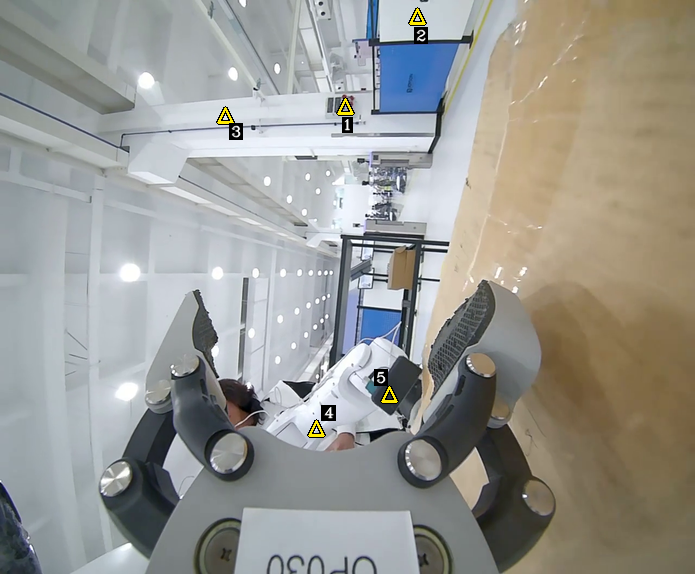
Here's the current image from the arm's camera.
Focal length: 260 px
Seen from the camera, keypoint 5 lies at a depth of thirty centimetres.
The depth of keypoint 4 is fifty-one centimetres.
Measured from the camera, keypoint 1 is three hundred fifty-seven centimetres away.
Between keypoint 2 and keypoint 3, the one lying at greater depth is keypoint 3.
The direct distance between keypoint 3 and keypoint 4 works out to four hundred forty-one centimetres.
